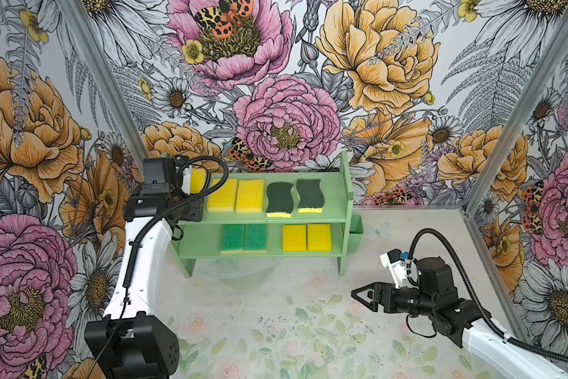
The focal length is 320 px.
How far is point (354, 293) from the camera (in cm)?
76.0
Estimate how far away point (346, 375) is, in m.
0.845
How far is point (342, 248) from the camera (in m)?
0.924
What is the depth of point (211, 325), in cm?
93.4
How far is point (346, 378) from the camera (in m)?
0.838
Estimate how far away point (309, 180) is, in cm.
89.7
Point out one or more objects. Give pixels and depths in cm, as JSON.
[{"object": "small yellow sponge", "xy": [294, 235], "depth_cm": 96.0}, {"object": "yellow sponge on shelf", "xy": [319, 235], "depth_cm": 96.2}, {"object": "dark green scrub sponge", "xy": [311, 201], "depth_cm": 84.6}, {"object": "green metal shelf unit", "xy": [252, 216], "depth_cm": 83.4}]
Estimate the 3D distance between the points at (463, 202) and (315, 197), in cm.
75.1
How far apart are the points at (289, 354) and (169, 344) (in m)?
0.451
